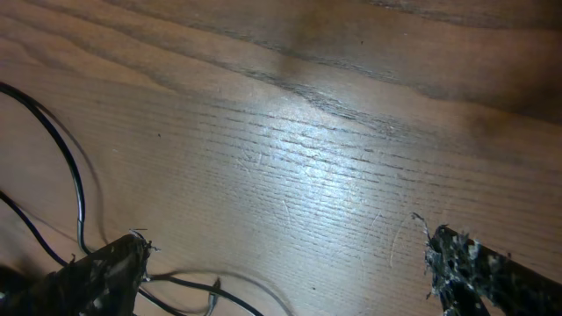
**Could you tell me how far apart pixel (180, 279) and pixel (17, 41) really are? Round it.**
Approximately 22 centimetres.

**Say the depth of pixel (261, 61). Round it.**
Approximately 12 centimetres.

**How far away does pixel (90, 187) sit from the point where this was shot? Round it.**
Approximately 23 centimetres.

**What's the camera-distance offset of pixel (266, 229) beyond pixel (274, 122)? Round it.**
Approximately 4 centimetres.

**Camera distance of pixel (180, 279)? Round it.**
Approximately 26 centimetres.

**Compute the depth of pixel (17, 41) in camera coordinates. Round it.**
Approximately 17 centimetres.

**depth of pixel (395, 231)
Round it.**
Approximately 15 centimetres.

